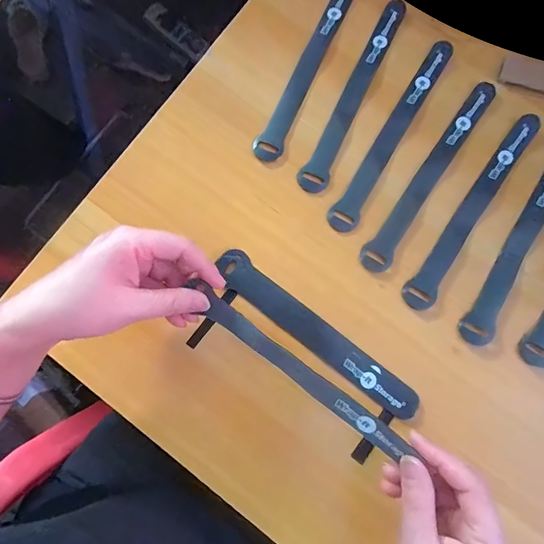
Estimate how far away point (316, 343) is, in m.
0.299
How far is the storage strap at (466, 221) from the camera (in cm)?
32.2
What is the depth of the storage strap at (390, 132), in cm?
33.5
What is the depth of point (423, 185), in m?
0.325
